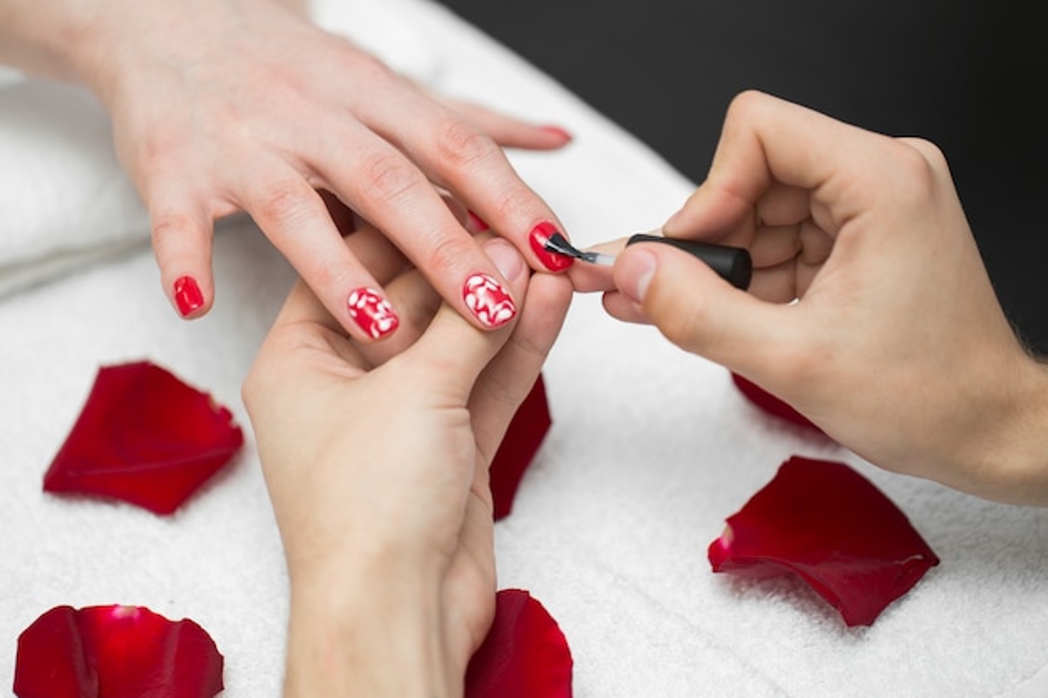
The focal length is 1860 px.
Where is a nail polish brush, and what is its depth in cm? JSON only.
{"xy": [703, 251], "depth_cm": 50.5}
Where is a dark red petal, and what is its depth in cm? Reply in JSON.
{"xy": [826, 538], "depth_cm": 53.7}
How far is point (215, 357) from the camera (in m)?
0.623
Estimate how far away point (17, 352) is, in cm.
62.0
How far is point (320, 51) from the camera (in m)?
0.591
